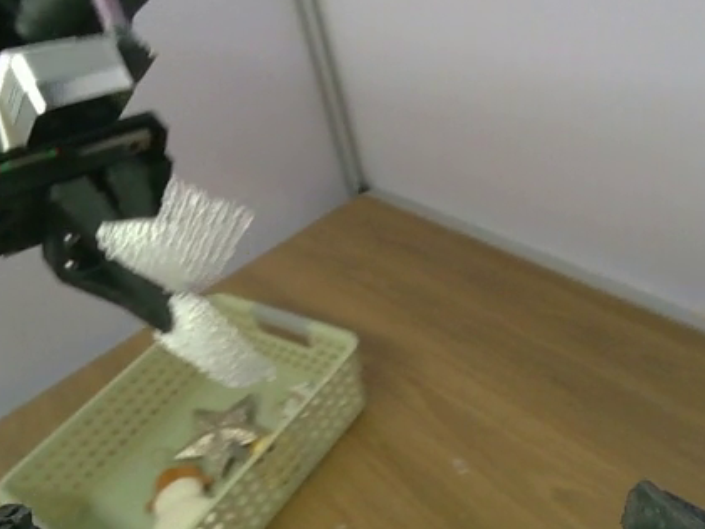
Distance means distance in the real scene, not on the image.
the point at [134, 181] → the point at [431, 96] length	561 mm
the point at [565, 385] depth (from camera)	603 mm
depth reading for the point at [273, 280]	864 mm
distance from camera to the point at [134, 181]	311 mm
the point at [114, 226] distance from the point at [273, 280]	604 mm
